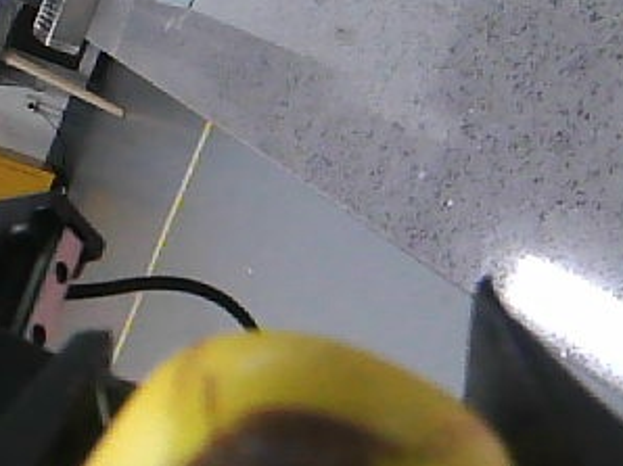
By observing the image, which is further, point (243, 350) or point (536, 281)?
point (536, 281)

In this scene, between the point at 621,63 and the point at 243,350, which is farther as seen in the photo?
the point at 621,63

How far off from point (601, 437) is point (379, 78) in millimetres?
515

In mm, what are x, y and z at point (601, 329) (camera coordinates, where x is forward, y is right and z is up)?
(368, 100, -33)

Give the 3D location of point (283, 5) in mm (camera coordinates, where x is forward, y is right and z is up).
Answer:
(793, -22, 178)

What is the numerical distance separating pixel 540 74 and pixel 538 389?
1.208 ft

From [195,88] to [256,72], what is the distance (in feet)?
0.522

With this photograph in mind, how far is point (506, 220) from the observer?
437 mm

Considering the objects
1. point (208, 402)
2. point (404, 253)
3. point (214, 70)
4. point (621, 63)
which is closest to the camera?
point (208, 402)

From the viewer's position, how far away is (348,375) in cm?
8.7

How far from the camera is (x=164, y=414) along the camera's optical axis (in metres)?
0.084

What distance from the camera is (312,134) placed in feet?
2.155

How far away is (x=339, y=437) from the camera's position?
81 millimetres

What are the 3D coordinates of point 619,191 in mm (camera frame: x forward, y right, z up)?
(380, 112, 16)

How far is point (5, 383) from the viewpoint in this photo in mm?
178

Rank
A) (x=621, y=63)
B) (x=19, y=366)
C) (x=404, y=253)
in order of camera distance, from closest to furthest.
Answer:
(x=19, y=366) → (x=621, y=63) → (x=404, y=253)

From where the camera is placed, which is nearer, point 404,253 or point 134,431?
point 134,431

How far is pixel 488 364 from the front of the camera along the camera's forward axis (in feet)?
0.370

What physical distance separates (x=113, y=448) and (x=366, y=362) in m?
0.022

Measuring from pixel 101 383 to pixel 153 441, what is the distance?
0.025 m

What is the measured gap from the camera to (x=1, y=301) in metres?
0.218

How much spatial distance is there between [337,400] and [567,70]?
0.370 meters

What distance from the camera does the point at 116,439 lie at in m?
0.086
